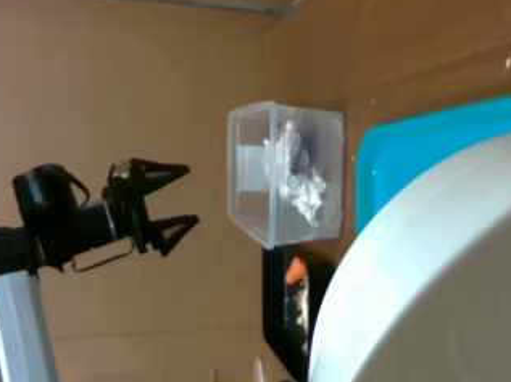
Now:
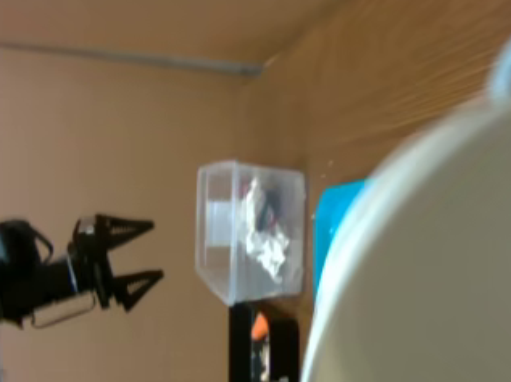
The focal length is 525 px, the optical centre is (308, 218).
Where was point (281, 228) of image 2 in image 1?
[317, 171]
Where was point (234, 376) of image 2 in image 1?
[268, 320]
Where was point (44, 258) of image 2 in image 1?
[81, 203]
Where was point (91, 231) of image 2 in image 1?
[126, 175]
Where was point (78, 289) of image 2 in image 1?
[116, 234]
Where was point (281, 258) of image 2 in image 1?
[317, 202]
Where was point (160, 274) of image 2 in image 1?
[195, 219]
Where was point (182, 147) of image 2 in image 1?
[210, 90]
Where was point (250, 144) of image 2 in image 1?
[280, 86]
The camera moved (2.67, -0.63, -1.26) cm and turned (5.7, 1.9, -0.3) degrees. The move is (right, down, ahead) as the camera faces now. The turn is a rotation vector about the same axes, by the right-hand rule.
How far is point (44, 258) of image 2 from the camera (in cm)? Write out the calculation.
Same point in image 1: (81, 203)
Lens distortion: small
Without the rotation = (81, 203) rotated by (-5.7, -1.9, 0.3) degrees = (59, 254)
Disparity in x = 59 - 44 = 15 px
Pixels from centre = 59 - 308 = -249 px
Depth = (focal length * move right - pixels from centre * move ahead) / disparity = (525 * 2.67 - (-249) * (-1.26)) / 15 = (1401.75 - 313.74) / 15 = 1088.01 / 15 = 72.5 cm
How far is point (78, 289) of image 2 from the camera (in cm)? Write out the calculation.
Same point in image 1: (116, 234)
Lens distortion: small
Without the rotation = (116, 234) rotated by (-5.7, -1.9, 0.3) degrees = (94, 286)
Disparity in x = 94 - 78 = 16 px
Pixels from centre = 94 - 308 = -214 px
Depth = (focal length * move right - pixels from centre * move ahead) / disparity = (525 * 2.67 - (-214) * (-1.26)) / 16 = (1401.75 - 269.64) / 16 = 1132.11 / 16 = 70.8 cm
